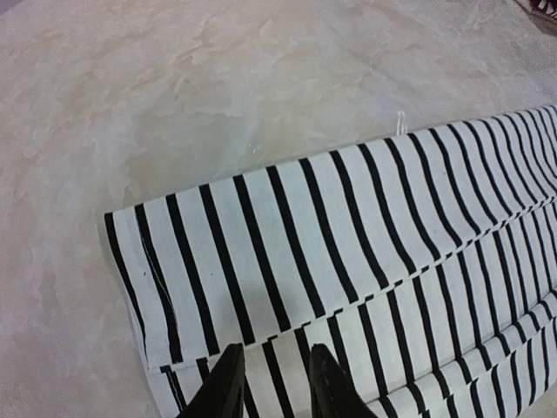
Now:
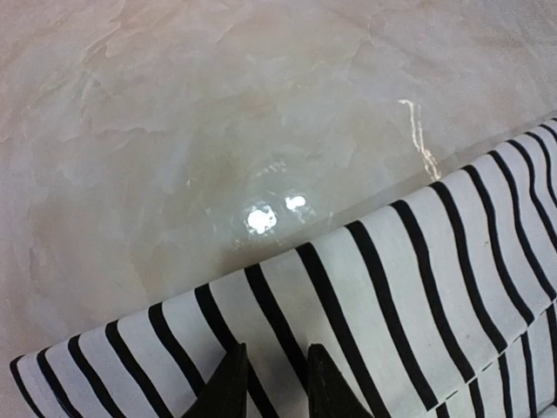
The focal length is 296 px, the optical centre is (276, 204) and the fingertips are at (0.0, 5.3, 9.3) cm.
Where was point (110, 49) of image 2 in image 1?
[195, 58]
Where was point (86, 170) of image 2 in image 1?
[181, 137]
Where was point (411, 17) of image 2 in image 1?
[401, 57]
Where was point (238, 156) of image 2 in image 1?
[286, 137]
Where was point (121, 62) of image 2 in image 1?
[205, 69]
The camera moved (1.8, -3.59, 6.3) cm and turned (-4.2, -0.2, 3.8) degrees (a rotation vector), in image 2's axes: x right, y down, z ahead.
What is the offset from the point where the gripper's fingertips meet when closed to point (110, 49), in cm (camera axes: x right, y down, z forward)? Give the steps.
Match in image 1: (195, 58)
Lens distortion: too large to triangulate
Estimated depth ≈ 11.6 cm
Right of the camera ≈ -8.2 cm
Down from the camera ≈ -7.6 cm
From the fingertips = (right, down, depth) - fingertips = (-8.2, -7.6, 11.6) - (0.0, 5.3, 9.3) = (-8.2, -12.9, 2.3) cm
If I closed now, would that point be between the fingertips? no
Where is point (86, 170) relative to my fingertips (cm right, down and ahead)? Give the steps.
Match in image 1: (181, 137)
Lens distortion: too large to triangulate
Estimated depth ≈ 10.5 cm
Right of the camera ≈ -7.9 cm
Down from the camera ≈ -1.4 cm
From the fingertips = (right, down, depth) - fingertips = (-7.9, -1.4, 10.5) - (0.0, 5.3, 9.3) = (-7.9, -6.7, 1.2) cm
If I closed now, would that point be between the fingertips? no
